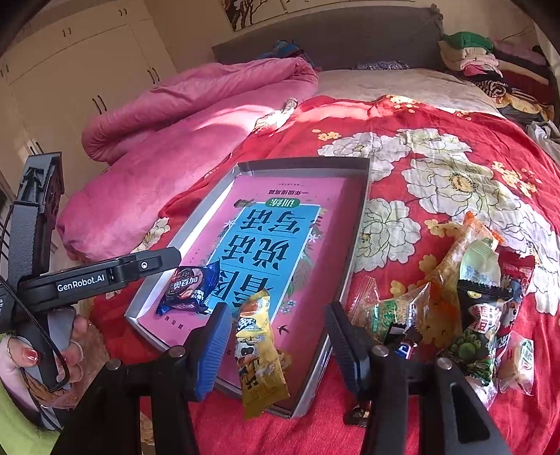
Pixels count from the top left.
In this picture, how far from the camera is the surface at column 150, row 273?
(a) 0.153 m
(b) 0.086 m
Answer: a
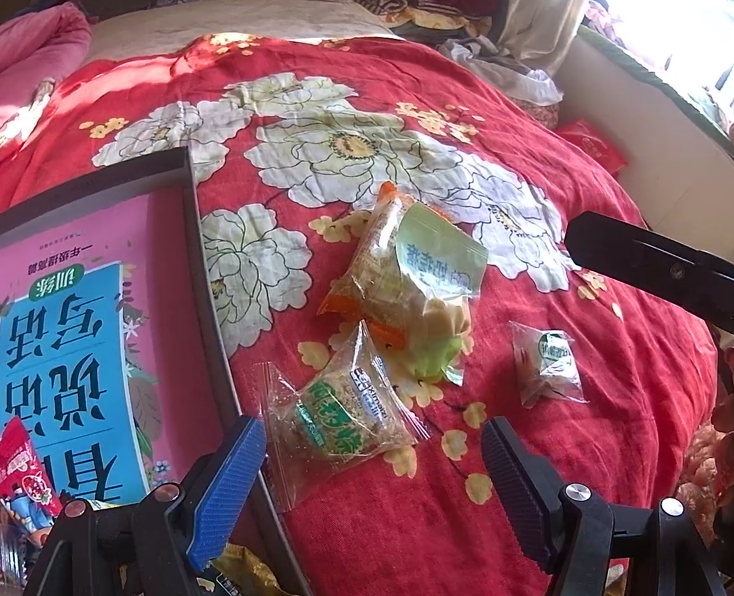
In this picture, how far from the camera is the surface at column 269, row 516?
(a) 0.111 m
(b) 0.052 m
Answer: a
